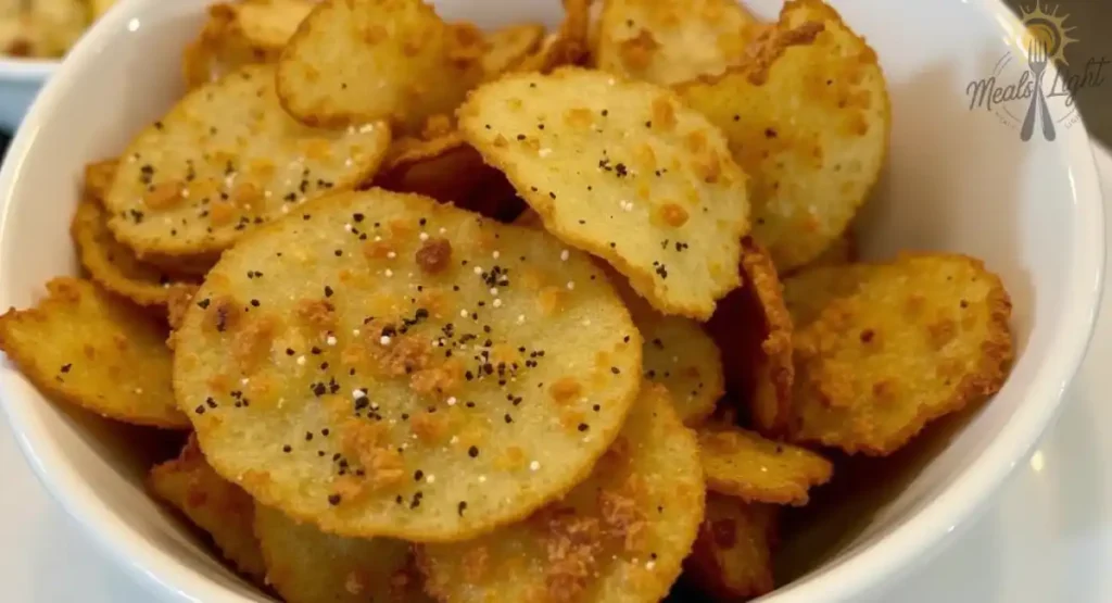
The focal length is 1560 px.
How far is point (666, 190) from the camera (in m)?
0.21
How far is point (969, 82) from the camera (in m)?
0.22
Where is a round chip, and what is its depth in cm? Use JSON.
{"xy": [405, 366], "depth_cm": 19.4}
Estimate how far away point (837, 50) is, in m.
0.22
